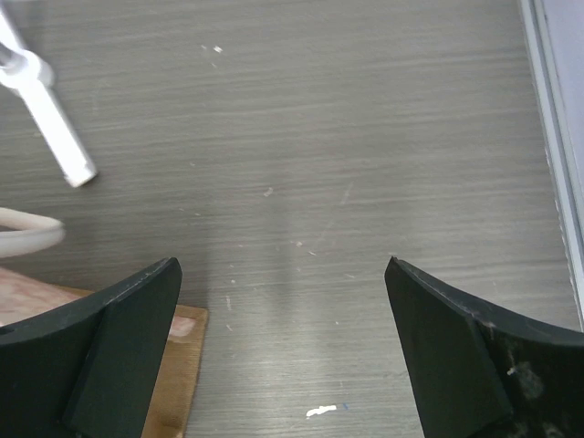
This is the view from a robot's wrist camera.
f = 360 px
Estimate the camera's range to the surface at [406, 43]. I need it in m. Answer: That's 0.455 m.
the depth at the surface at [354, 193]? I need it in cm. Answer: 42.0 cm from the camera.
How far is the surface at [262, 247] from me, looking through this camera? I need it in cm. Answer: 41.4 cm, roughly.
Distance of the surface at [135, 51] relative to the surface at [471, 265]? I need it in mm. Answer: Best guess: 501 mm.
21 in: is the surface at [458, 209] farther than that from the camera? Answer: No.
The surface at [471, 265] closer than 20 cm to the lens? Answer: No.
